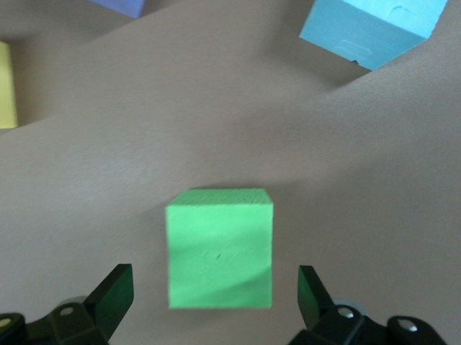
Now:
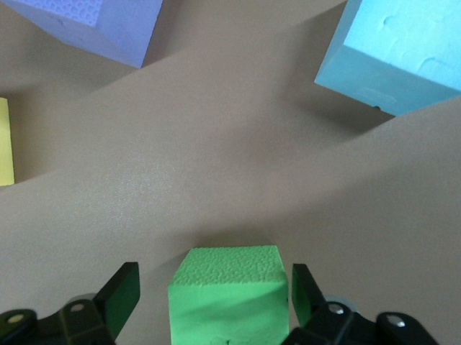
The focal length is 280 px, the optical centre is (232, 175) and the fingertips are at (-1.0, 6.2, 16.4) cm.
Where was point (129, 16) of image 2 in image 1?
out of view
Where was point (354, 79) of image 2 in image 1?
[334, 31]
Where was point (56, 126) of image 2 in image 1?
[56, 73]
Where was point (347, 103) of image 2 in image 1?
[328, 59]
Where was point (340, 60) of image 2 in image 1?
[321, 10]
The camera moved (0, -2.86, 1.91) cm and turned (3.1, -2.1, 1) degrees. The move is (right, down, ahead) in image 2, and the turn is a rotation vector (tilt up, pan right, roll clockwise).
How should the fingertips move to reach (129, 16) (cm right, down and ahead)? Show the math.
In image 1: out of view, so can't triangulate
Estimated depth ≈ 15.9 cm
Right of the camera ≈ -5.9 cm
Down from the camera ≈ -9.2 cm
Offset = (right, down, depth) - fingertips = (-5.9, -9.2, 15.9) - (-1.0, 6.2, 16.4) = (-4.9, -15.4, -0.5) cm
Is that point where the fingertips would close? no
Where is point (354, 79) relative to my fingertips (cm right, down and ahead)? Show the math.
In image 1: (334, 31)
Lens distortion: small
Without the rotation = (334, 31) rotated by (-3.1, 2.1, -1) degrees = (341, 46)
Disparity in y = 46 - 79 = -33 px
Pixels from centre = 46 - 175 = -129 px
Depth = (focal length × move down - pixels from centre × move ahead) / disparity = (280 × (-2.86) - (-129) × 1.91) / (-33) = (-800.8 - (-246.39)) / (-33) = -554.41 / (-33) = 16.8 cm
Right of the camera = (x - centre x) × depth / focal length = (354 - 232) × 16.8 / 280 = 7.3 cm
Down from the camera = (y - centre y) × depth / focal length = (79 - 175) × 16.8 / 280 = -5.8 cm
Offset = (right, down, depth) - fingertips = (7.3, -5.8, 16.8) - (-1.0, 6.2, 16.4) = (8.3, -12.0, 0.4) cm
Is that point where the fingertips would close? no
